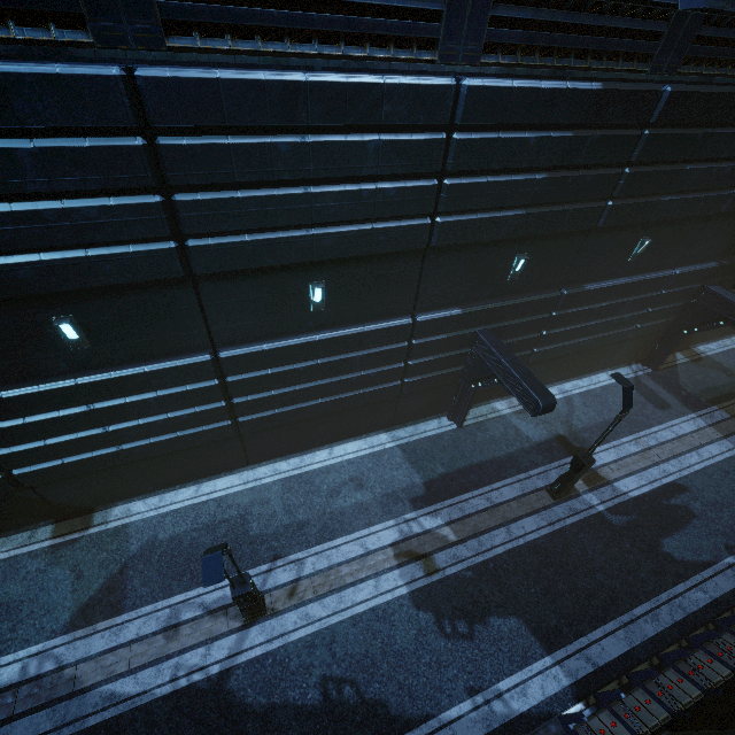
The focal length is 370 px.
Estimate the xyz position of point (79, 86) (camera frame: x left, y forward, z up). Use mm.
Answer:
(4394, 5613, 4289)

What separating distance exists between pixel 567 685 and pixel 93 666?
12.7 metres

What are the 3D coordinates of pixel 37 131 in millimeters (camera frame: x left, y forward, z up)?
(5240, 5832, 3745)

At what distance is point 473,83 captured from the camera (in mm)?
7566

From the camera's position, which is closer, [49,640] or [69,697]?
[69,697]

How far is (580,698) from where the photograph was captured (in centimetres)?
982

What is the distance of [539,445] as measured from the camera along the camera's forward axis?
1569cm

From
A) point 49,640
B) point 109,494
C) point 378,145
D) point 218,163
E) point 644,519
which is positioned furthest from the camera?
point 644,519

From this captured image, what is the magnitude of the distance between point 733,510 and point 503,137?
16.3 meters

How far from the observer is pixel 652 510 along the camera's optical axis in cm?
1386

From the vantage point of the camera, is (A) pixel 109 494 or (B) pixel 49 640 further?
(A) pixel 109 494

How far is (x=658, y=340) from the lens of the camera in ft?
63.6

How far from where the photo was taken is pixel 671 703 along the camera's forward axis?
9.36 m

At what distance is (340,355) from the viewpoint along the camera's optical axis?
38.0 feet

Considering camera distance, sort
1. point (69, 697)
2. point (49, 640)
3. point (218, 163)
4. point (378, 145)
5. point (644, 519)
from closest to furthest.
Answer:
1. point (218, 163)
2. point (378, 145)
3. point (69, 697)
4. point (49, 640)
5. point (644, 519)

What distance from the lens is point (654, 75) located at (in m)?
9.30

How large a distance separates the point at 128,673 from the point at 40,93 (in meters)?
12.9

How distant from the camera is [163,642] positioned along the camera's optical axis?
1009 cm

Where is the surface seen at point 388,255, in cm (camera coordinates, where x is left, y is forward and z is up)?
(-57, 988, 301)

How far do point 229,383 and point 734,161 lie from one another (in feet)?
57.8

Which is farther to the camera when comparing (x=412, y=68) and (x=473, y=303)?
(x=473, y=303)

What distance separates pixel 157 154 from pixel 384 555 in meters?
12.2

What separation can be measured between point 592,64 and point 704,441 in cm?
1624
